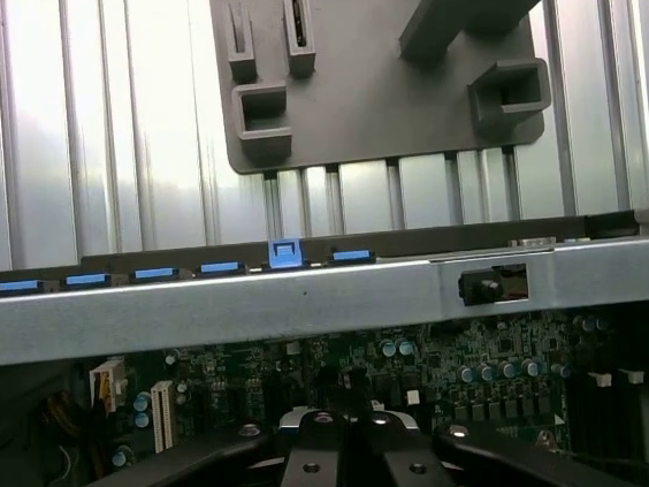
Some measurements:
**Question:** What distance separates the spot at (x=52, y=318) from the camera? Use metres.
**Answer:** roughly 0.114 m

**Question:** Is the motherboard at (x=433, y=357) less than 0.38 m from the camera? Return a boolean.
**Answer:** true

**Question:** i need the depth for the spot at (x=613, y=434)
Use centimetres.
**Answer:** roughly 28.1 cm

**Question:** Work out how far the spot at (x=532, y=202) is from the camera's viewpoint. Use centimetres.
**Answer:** roughly 30.8 cm

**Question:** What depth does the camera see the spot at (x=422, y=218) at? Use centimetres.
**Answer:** roughly 30.1 cm

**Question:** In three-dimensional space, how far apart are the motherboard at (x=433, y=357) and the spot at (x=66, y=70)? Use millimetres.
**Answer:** roughly 294 mm

